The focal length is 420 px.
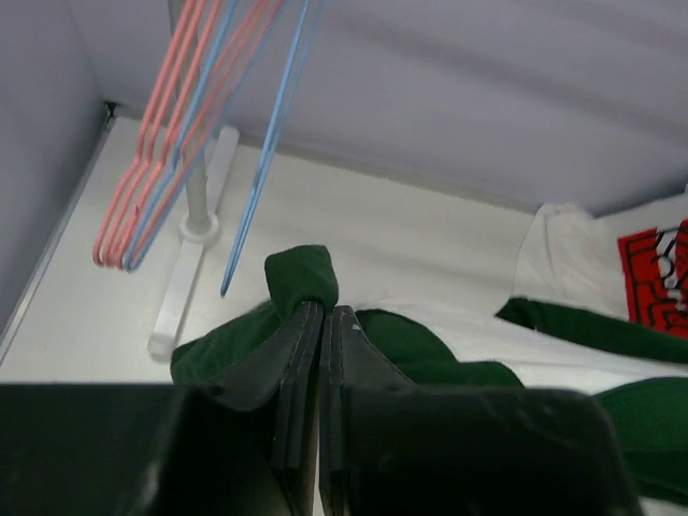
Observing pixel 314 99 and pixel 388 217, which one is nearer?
pixel 314 99

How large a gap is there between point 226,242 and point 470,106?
0.42 metres

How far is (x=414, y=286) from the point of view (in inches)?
26.27

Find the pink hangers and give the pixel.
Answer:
[137, 182]

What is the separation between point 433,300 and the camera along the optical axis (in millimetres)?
663

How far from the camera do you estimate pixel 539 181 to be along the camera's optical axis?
756mm

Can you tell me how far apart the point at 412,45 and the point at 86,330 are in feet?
1.85

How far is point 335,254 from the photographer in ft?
2.17

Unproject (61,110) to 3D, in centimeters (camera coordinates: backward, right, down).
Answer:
(-58.3, -39.0, -21.7)

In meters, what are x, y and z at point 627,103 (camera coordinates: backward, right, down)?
(-0.592, 0.410, -0.229)

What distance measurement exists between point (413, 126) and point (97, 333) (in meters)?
0.55

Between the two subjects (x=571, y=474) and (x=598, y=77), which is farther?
(x=598, y=77)

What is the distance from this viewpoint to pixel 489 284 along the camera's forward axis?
2.294 ft

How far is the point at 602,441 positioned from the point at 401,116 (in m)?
0.68

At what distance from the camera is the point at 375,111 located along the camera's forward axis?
0.66 meters

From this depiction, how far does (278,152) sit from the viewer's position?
729 mm

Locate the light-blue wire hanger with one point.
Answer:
(269, 140)

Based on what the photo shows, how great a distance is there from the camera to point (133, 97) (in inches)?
27.06

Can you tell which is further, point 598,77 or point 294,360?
point 598,77
